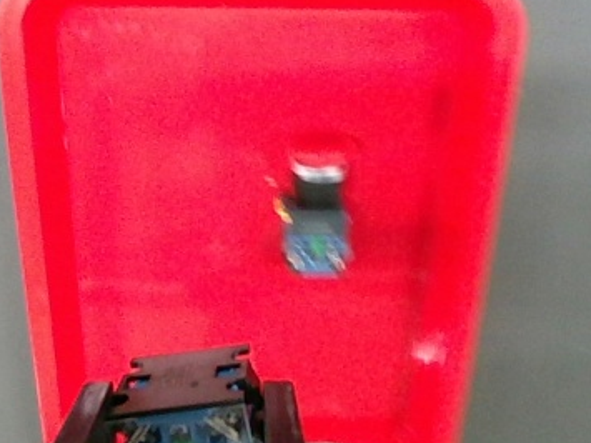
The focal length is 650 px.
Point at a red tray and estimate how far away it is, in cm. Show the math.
Position in the image: (167, 82)
Opposite edges: (17, 214), (495, 222)
Size in the image = √((495 − 17)² + (222 − 214)²) = 478 px
True size ≈ 26.5 cm
Depth = focal length × true size ÷ size in the image = 650 × 26.5 ÷ 478 = 36.0 cm
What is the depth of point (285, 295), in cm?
40.6
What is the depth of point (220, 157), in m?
0.37
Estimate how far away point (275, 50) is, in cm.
35.1
